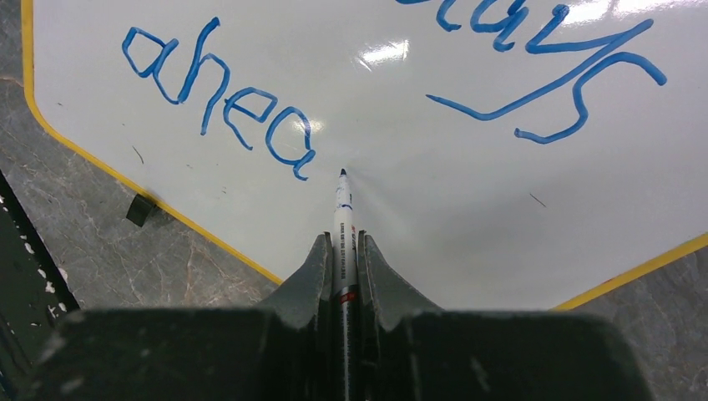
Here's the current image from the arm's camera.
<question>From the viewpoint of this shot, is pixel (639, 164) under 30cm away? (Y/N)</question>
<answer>Y.</answer>
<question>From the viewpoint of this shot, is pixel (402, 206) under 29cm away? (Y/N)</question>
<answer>Y.</answer>
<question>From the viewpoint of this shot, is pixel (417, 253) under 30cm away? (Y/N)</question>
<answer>Y.</answer>
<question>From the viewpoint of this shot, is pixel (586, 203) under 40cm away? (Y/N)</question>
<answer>Y.</answer>
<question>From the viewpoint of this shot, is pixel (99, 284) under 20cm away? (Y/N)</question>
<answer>N.</answer>
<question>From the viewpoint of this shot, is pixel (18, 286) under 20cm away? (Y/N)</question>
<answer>N.</answer>
